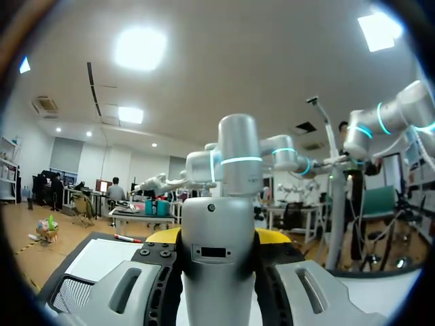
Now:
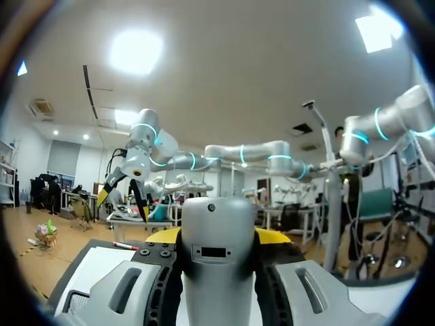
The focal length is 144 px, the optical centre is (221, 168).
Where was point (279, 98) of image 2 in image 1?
[283, 96]
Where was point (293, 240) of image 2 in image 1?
[296, 239]
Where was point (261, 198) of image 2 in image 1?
[263, 197]
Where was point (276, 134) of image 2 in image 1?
[279, 130]
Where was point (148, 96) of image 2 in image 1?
[152, 93]
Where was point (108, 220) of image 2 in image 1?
[110, 215]
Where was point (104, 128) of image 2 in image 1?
[107, 125]
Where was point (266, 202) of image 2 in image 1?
[268, 201]
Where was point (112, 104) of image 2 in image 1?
[116, 101]
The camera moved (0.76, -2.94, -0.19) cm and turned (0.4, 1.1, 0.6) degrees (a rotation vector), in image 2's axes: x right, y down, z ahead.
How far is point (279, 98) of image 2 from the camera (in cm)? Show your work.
In image 1: (283, 96)
Lens distortion: too large to triangulate
Depth: about 210.8 cm
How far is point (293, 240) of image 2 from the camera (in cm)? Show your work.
In image 1: (296, 239)
Lens distortion: too large to triangulate
Depth: about 254.3 cm
